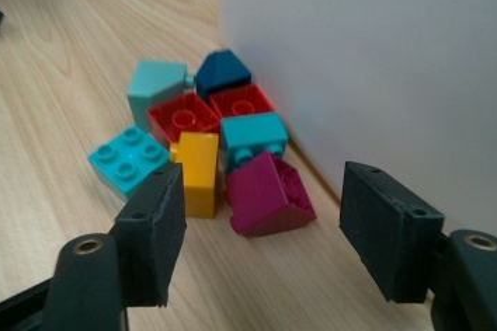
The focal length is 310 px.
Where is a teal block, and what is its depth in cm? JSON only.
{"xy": [160, 80], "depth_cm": 17.5}
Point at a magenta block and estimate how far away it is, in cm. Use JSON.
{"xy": [266, 192], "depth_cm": 14.2}
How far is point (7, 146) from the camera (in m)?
0.18
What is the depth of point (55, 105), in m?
0.20
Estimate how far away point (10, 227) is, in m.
0.15
